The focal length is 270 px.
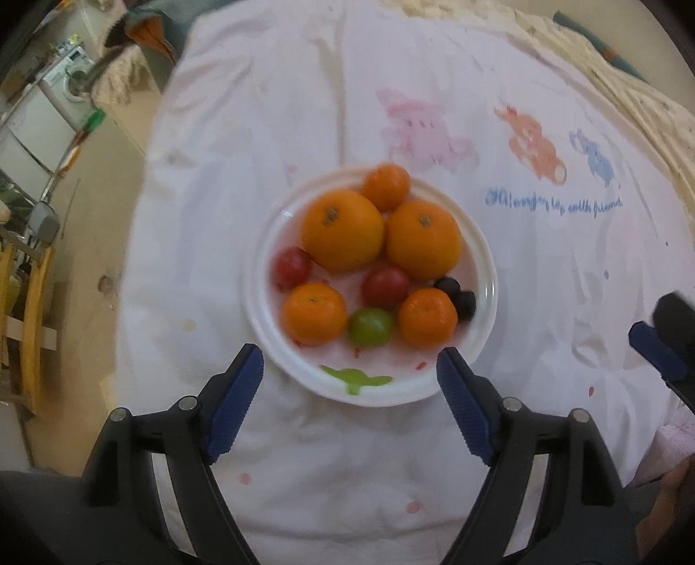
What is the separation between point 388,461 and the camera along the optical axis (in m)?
0.165

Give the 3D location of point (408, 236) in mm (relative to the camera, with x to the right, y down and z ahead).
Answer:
(42, -30, 184)

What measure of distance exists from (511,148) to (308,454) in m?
0.388

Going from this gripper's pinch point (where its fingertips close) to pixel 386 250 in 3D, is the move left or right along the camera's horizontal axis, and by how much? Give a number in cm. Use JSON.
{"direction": "right", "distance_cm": 2.9}

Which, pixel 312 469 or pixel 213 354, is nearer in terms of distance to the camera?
pixel 312 469

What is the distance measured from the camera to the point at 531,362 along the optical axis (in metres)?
0.186

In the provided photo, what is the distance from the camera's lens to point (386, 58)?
1.051 feet

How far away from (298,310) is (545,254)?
24.1cm

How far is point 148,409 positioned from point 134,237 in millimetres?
168

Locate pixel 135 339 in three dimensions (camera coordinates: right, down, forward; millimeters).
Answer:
(-182, 51, 170)

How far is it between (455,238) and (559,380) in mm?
170

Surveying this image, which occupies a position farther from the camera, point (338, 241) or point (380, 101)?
point (380, 101)

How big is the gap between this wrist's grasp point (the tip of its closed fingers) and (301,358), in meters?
0.061

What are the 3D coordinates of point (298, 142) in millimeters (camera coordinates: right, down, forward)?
(-53, -144, 253)

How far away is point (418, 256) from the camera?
186mm

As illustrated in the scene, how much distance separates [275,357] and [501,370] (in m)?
0.178

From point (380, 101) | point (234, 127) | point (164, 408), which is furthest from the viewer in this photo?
point (380, 101)

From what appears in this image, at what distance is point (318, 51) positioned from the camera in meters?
0.313

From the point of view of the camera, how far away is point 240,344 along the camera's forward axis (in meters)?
0.185

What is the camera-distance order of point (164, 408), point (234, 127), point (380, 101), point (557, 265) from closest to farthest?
point (164, 408) → point (557, 265) → point (234, 127) → point (380, 101)

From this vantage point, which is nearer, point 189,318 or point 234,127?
point 189,318

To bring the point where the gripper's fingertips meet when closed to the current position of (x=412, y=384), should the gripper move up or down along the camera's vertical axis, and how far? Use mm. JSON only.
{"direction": "down", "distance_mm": 38}

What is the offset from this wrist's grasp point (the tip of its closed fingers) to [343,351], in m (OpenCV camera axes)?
(-0.004, 0.020, 0.067)

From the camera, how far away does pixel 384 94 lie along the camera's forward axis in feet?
0.953

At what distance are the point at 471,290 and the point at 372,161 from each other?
0.514 ft

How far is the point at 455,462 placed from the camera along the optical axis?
0.160 metres

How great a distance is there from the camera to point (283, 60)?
1.026ft
